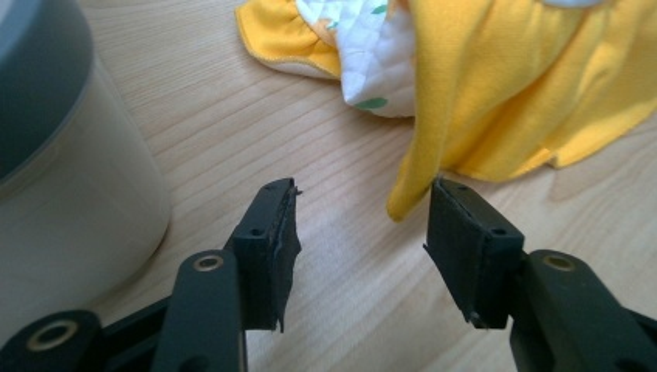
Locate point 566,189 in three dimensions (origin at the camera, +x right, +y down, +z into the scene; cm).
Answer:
(10.8, 0.2, 15.2)

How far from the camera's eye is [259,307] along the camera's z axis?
0.07 m

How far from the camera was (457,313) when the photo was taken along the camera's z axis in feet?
0.41

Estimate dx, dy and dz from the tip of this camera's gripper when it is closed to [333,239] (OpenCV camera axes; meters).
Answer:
(-0.008, 0.014, 0.022)

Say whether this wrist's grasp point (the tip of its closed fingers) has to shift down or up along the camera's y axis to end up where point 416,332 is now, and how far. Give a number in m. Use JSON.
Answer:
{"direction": "down", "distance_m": 0.045}

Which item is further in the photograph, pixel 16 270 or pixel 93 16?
pixel 93 16

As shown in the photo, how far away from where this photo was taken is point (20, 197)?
65mm

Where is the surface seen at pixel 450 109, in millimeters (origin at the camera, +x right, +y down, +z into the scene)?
(32, -20, 89)

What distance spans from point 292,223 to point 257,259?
24mm

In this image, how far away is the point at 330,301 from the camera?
0.12 m

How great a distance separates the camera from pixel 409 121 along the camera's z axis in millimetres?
165

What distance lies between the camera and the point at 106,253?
0.332ft

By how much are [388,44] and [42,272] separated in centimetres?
13.3

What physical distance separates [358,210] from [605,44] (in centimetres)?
11.0

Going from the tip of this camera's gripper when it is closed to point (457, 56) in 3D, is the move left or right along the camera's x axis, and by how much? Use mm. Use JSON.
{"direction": "right", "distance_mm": 28}

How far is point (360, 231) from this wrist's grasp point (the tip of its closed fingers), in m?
0.03

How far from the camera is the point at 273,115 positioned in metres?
0.16

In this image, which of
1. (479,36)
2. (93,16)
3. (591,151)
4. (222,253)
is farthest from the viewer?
(93,16)

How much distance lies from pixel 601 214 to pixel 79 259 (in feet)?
0.65

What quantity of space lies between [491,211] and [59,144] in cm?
9.5

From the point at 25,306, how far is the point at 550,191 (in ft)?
0.65

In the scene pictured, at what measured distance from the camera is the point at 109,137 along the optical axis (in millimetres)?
88

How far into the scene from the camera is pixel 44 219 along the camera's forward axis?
0.07 m

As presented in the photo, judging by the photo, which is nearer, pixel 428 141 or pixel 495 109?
pixel 428 141

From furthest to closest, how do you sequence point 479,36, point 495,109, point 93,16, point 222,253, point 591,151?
point 93,16 → point 591,151 → point 495,109 → point 479,36 → point 222,253

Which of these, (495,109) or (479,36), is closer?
(479,36)

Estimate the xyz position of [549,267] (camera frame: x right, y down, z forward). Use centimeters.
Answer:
(4.3, 1.6, 6.5)
